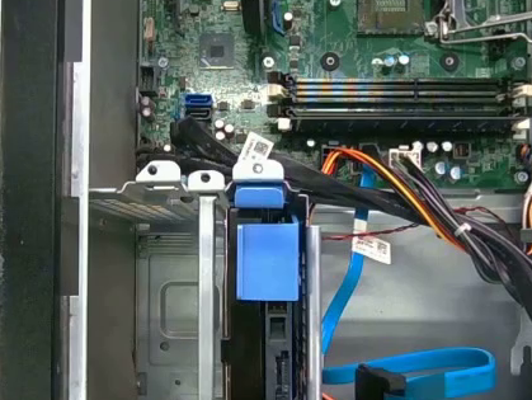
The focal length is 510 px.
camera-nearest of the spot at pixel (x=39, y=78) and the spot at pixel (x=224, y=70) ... the spot at pixel (x=39, y=78)
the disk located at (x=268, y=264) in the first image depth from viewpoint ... 17cm
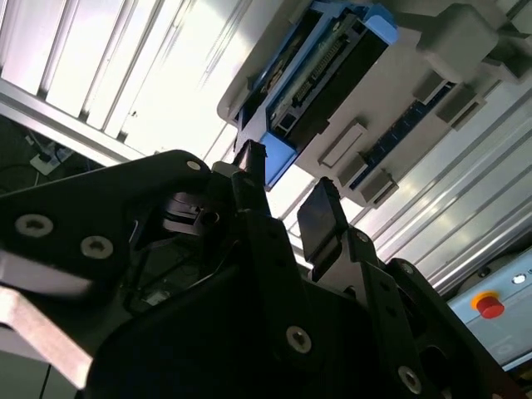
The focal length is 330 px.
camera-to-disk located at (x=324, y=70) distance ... 16cm
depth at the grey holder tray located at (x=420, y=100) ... 30cm
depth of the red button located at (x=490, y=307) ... 41cm
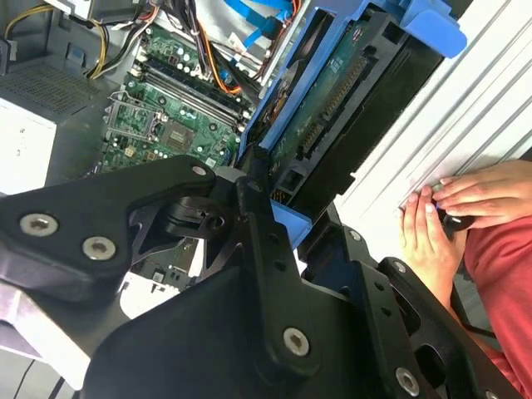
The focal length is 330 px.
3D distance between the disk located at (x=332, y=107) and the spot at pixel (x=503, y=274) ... 76cm
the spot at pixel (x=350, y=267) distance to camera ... 11cm
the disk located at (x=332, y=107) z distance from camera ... 11cm
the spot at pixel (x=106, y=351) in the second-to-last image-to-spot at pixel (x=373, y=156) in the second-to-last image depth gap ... 28cm
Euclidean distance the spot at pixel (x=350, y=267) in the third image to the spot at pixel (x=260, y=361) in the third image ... 5cm
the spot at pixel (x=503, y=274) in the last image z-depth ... 68cm
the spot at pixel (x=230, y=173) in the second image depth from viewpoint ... 13cm
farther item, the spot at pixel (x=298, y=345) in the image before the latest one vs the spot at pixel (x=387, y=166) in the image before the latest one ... the spot at pixel (x=387, y=166) in the image before the latest one
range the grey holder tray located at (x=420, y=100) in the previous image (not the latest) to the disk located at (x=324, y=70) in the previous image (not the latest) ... 18cm
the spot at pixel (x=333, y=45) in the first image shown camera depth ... 33cm
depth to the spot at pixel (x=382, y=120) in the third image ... 11cm
